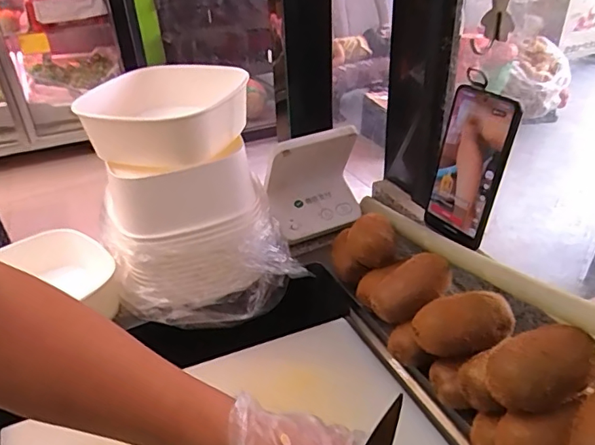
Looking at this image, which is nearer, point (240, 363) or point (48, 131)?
point (240, 363)

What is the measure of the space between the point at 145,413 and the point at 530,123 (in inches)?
108.43

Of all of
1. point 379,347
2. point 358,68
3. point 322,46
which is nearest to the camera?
point 379,347

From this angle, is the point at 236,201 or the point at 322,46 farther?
the point at 322,46

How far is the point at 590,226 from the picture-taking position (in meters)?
1.90

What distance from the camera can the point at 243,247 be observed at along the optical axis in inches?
21.27

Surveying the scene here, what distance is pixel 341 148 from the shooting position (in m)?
0.62

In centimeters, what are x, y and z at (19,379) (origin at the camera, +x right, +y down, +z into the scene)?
(-17.5, 9.9, 31.6)

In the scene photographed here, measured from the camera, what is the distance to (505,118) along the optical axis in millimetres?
468

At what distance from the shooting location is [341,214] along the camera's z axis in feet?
2.15

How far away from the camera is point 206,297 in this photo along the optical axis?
1.811 ft

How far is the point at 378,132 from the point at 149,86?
7.482 feet

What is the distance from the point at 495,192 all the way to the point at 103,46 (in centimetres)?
264.1

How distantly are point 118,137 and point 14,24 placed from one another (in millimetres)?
2417

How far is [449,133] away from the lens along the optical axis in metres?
0.53

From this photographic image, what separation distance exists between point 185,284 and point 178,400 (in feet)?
0.73

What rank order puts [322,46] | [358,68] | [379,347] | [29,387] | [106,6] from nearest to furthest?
1. [29,387]
2. [379,347]
3. [322,46]
4. [106,6]
5. [358,68]

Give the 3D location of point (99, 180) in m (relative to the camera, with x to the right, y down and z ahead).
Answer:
(-0.933, -0.199, 2.369)

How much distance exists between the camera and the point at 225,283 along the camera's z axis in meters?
0.56

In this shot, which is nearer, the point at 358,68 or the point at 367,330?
the point at 367,330

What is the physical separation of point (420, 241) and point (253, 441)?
11.04 inches

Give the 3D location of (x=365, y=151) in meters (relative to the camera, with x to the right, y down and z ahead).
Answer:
(0.339, -0.356, 2.518)

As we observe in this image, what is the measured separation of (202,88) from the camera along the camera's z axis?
0.60 meters
